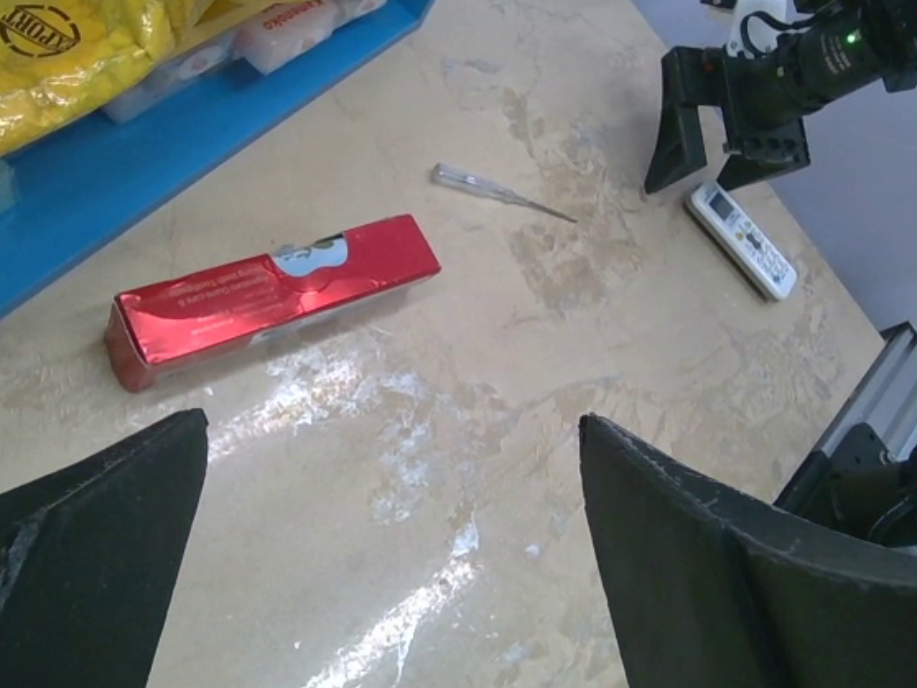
Along where the gripper points, the separation between its tips and the yellow snack packet is 0.14 metres.
Along where the gripper points, the separation between its tips and the red box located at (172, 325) is 0.12 metres.
Relative to the jaws, the side-to-side position of the yellow snack packet is 0.13 metres to the left.
To be in line with the red box, the fingertips should slide 0.11 metres to the left.
